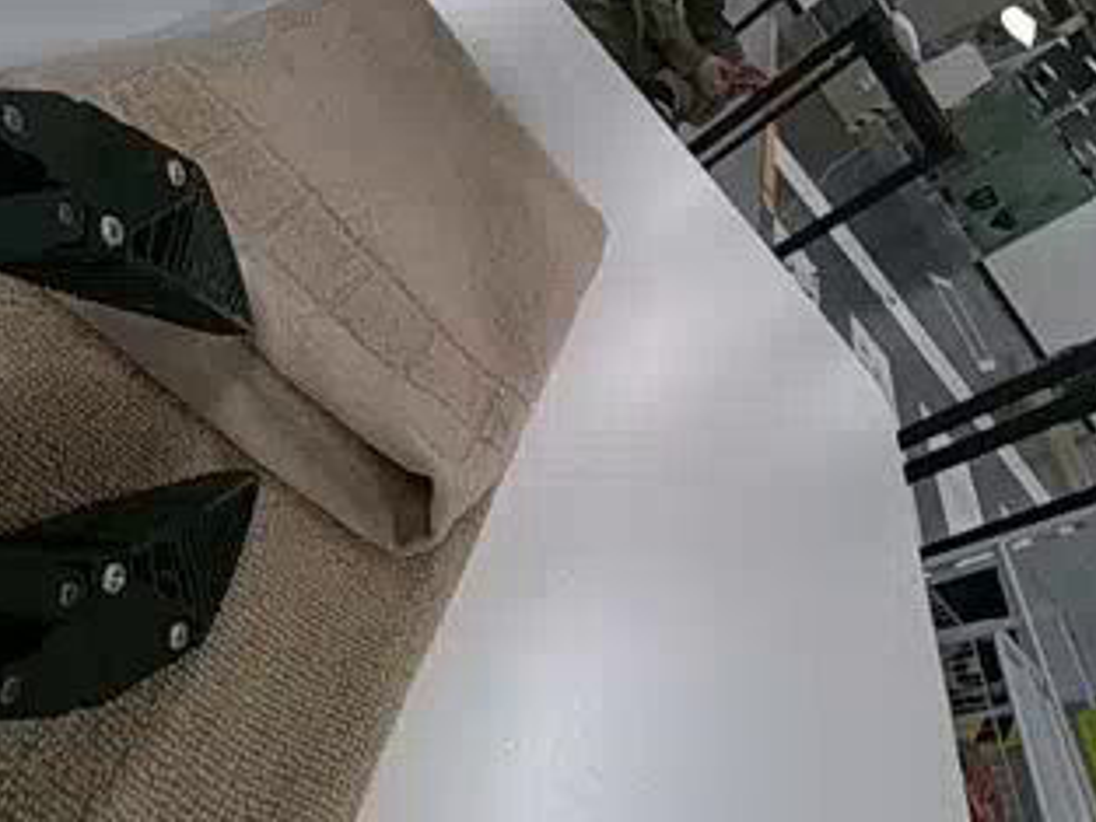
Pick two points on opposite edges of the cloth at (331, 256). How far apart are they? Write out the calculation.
Actual span ≈ 18.6 cm
Opposite edges: (160, 42), (503, 471)
Span in the image = √((503 − 160)² + (471 − 42)²) = 549 px
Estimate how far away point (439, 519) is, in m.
0.224
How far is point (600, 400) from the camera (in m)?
0.351
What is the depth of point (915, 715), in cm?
43.1
